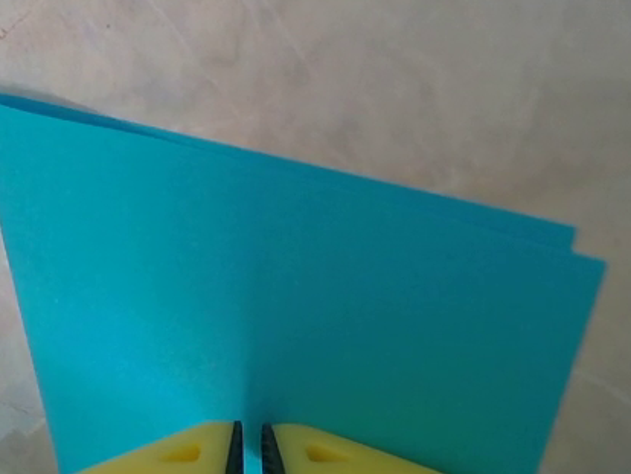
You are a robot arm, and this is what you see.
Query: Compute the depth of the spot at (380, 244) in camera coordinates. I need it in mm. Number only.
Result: 66
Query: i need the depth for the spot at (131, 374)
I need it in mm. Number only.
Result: 105
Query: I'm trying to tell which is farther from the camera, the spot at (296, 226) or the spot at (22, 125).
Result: spot at (22, 125)
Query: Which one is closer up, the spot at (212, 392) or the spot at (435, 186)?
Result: spot at (435, 186)
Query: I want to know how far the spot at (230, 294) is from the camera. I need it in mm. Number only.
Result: 82
